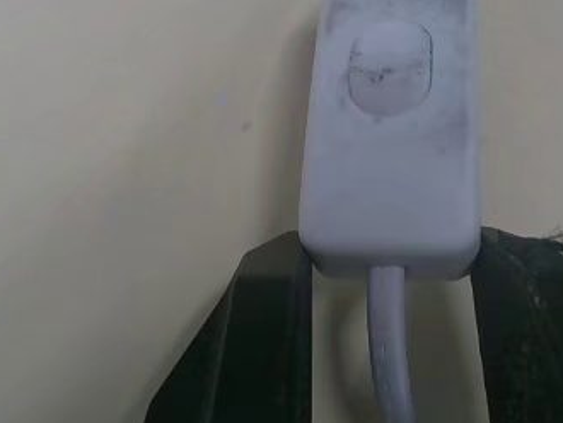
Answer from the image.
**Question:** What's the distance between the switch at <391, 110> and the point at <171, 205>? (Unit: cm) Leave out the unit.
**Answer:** 4.5

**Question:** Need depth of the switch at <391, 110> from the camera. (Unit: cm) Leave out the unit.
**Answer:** 9.1

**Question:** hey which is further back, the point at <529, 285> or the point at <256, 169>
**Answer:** point at <256, 169>

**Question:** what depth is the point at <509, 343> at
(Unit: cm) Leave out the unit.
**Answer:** 7.6

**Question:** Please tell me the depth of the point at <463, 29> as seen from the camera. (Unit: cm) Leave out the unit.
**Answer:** 9.4

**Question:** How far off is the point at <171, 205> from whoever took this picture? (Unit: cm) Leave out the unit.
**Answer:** 11.8

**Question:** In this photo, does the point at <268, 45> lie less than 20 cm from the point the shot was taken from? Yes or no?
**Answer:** yes

